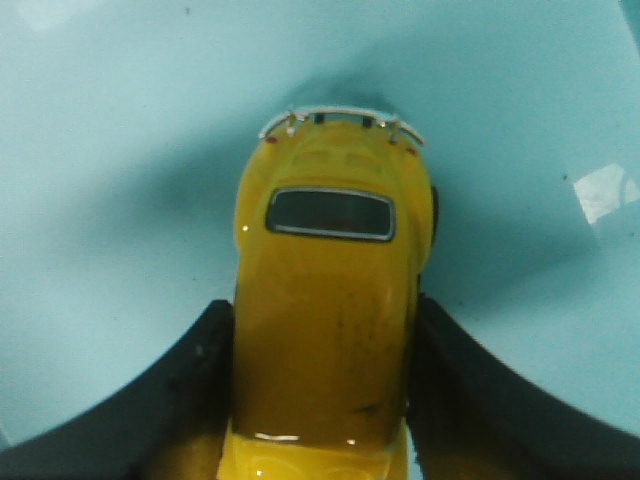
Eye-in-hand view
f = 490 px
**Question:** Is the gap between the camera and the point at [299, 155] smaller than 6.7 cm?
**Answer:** No.

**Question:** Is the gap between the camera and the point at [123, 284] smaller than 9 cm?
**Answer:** No.

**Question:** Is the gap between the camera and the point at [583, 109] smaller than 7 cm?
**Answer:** No.

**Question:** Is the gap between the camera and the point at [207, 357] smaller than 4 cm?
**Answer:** No.

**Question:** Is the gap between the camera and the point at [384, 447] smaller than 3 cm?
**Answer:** No.

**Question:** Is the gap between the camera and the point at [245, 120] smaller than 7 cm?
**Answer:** No.

